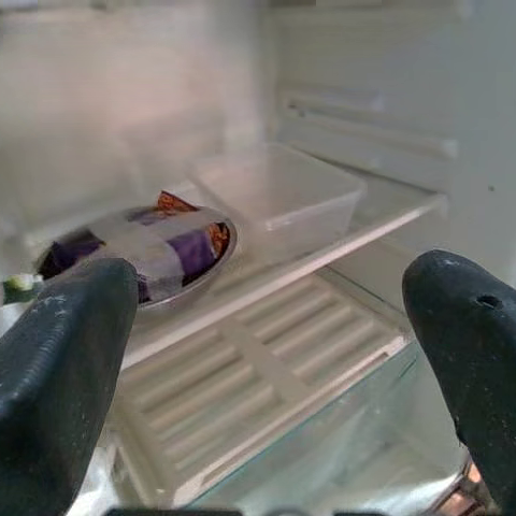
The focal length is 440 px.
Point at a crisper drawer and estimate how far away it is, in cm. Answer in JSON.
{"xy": [199, 407], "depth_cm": 42.9}
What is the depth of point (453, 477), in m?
0.573
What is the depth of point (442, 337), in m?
0.085
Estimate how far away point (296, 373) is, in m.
0.451
